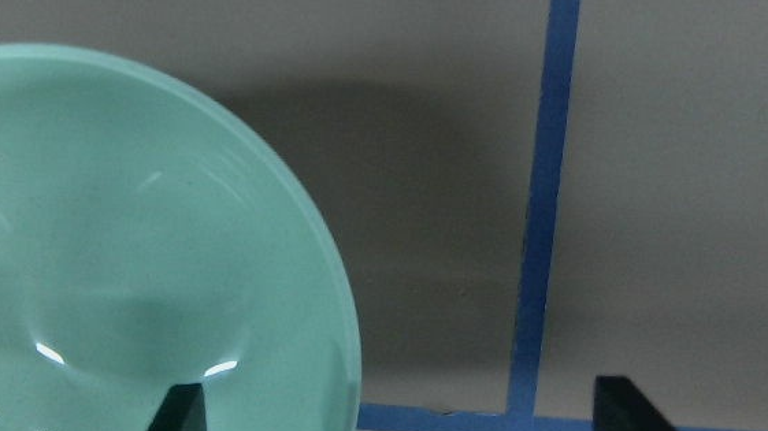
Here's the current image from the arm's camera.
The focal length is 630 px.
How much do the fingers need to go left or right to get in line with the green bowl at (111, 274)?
My estimate is 88 millimetres to the left.
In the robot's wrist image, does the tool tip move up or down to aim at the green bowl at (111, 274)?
Up from the camera's view.
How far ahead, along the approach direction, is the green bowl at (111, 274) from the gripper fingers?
That'd be 45 millimetres.
